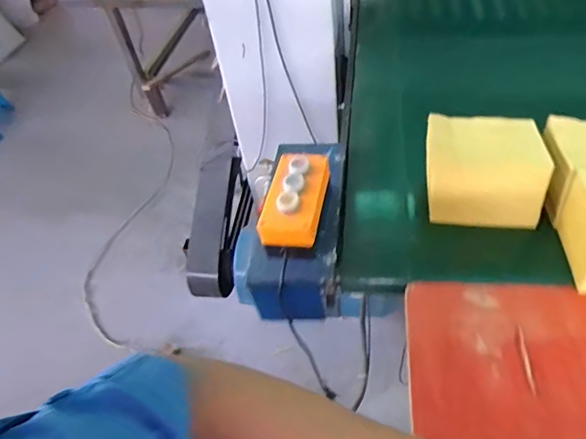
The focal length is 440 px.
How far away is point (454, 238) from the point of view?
2.391ft

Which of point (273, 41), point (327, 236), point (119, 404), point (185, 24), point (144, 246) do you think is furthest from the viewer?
point (185, 24)

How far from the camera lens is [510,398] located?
1.542 ft

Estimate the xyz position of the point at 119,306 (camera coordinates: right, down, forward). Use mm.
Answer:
(-682, 352, 1879)

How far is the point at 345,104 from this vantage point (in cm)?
88.6

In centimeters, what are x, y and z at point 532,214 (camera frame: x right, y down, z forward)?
(34.7, -0.7, 59.9)

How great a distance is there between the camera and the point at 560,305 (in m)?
0.539

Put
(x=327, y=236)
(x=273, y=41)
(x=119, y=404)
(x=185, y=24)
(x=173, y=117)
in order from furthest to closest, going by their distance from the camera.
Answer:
(x=185, y=24) > (x=173, y=117) > (x=273, y=41) > (x=327, y=236) > (x=119, y=404)

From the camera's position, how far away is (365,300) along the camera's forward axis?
1193 mm

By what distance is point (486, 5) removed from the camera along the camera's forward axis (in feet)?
6.790

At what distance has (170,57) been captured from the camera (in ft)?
8.637

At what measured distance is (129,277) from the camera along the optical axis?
185.2 centimetres

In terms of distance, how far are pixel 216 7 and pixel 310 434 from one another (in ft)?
3.264

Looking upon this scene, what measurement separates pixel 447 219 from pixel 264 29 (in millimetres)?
677

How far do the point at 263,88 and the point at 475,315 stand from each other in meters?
0.821

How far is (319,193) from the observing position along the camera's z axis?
2.021 ft

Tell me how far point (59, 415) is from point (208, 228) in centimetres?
113.4

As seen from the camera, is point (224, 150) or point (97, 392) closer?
point (97, 392)

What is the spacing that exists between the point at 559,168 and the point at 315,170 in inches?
13.68

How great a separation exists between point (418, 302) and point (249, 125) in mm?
822

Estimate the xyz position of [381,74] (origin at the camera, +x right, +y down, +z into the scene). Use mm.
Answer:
(196, -314, 950)

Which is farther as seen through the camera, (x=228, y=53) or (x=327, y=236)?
(x=228, y=53)
